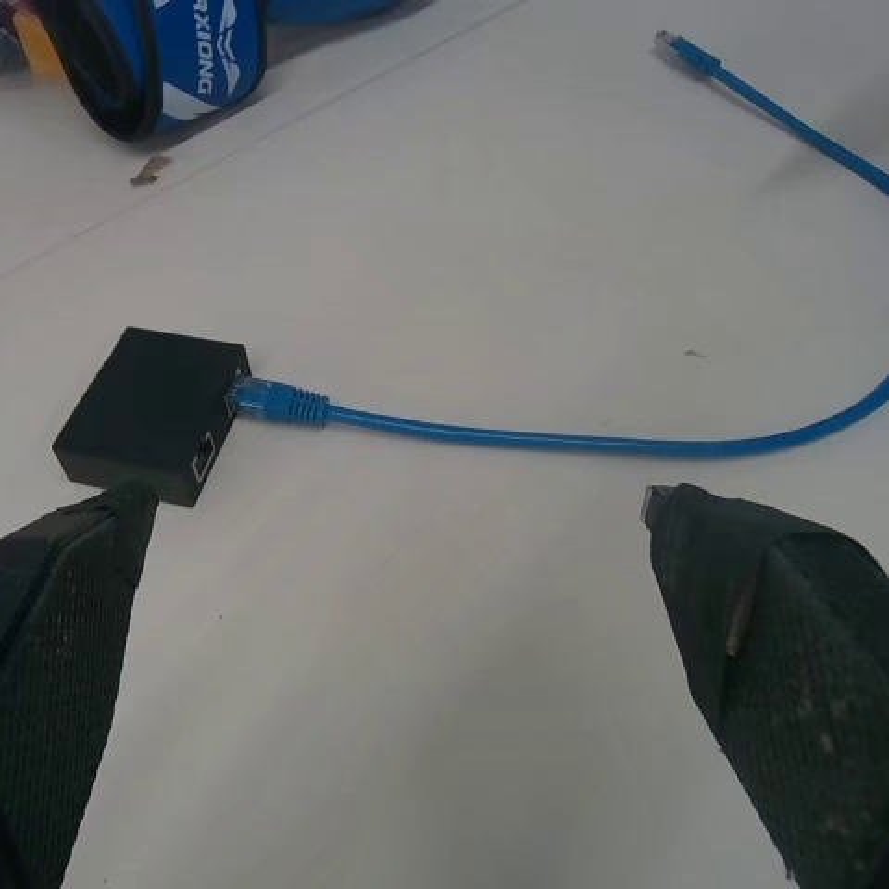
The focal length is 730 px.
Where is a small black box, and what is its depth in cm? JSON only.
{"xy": [152, 417], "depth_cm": 23.0}
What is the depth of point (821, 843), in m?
0.065
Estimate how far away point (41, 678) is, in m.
0.067
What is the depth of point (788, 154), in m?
0.323
